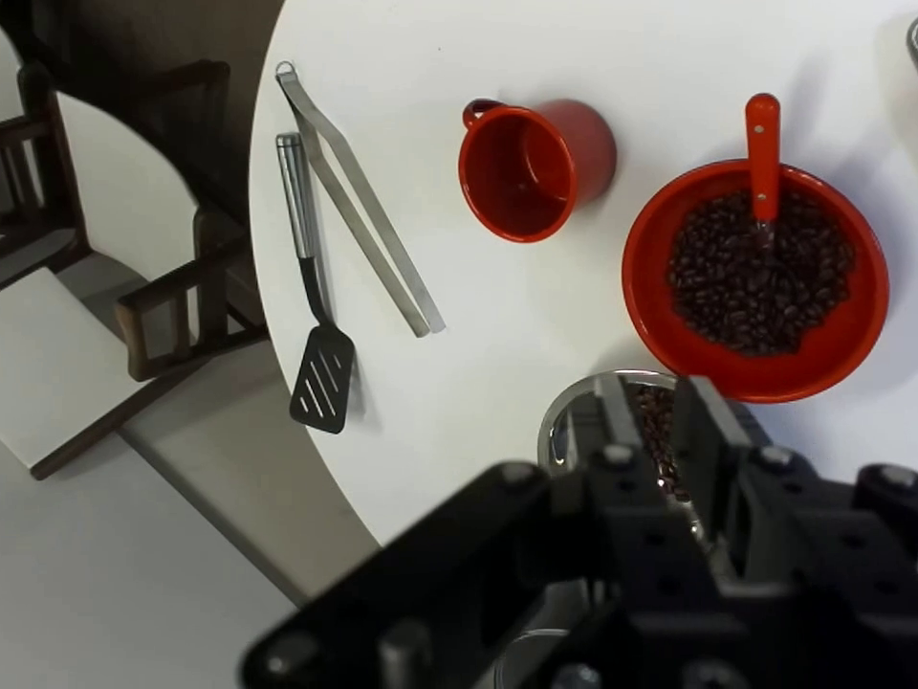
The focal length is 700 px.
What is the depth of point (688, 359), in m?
0.53
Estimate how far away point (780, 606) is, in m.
0.10
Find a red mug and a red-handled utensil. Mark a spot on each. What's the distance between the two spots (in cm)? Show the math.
Red mug: at (535, 161), depth ≈ 55.0 cm
Red-handled utensil: at (761, 106), depth ≈ 38.0 cm
Difference across the image ≈ 11.9 cm
Depth difference = 55.0 - 38.0 = 17.0 cm
Straight-line distance = √(difference across the image² + depth difference²) = √(11.9² + 17.0²) = 20.8 cm
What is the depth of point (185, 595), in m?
1.43
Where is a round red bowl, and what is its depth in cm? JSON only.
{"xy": [791, 376], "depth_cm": 49.8}
